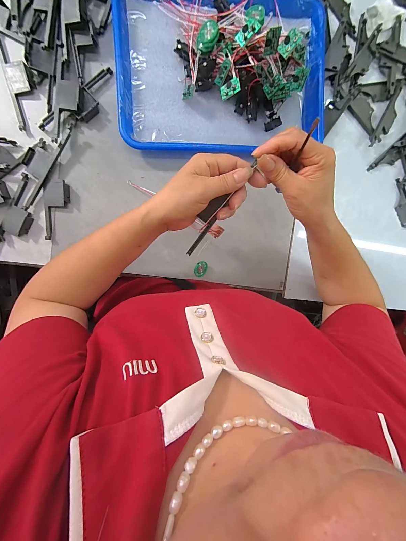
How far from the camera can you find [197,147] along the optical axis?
1.122ft

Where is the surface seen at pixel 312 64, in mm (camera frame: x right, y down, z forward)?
(187, -354, 378)

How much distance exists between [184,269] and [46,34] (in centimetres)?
38.6

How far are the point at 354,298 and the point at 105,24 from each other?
559 millimetres

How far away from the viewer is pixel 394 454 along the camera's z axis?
0.168m

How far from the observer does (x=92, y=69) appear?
33.3 centimetres

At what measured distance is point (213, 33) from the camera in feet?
1.036

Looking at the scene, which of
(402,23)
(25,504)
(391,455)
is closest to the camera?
(25,504)

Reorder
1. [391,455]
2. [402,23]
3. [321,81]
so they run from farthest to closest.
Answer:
1. [402,23]
2. [321,81]
3. [391,455]

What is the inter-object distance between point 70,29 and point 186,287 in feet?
1.349

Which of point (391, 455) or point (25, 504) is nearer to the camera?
point (25, 504)

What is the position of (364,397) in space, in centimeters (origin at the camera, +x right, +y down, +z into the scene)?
(14.1, 11.1, 19.7)

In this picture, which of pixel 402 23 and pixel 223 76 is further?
pixel 402 23

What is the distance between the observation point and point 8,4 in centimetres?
30.4

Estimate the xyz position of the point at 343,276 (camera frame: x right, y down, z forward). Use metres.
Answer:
(0.198, 0.008, 0.315)

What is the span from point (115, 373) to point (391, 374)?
0.265 meters

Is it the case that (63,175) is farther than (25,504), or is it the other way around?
(63,175)

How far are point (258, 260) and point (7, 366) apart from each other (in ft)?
1.197

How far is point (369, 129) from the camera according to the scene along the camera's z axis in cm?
41.7

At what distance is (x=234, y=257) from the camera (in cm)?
39.5

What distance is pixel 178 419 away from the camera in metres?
0.157

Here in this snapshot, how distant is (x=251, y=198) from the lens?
1.254 ft

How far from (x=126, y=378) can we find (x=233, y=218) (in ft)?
0.954
